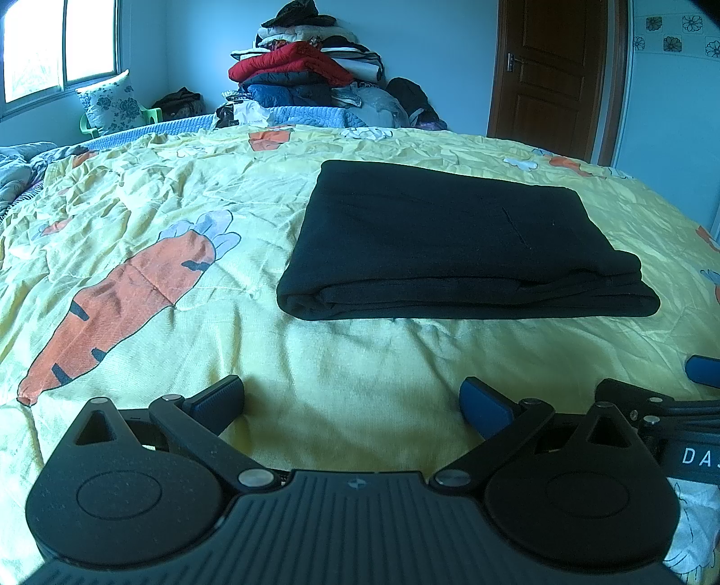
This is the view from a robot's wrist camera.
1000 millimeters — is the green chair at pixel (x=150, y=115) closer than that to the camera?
no

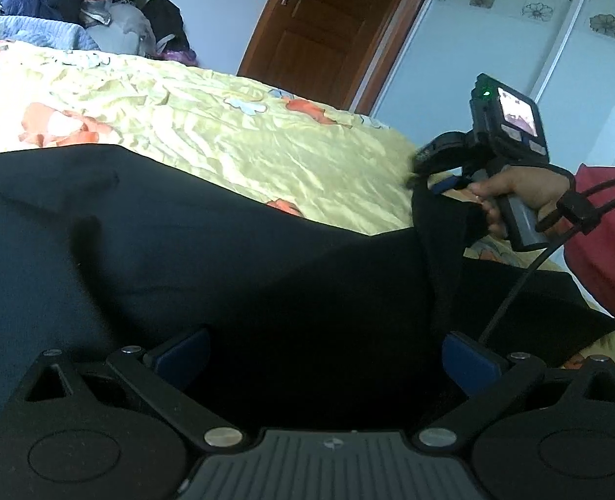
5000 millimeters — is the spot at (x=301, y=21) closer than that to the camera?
yes

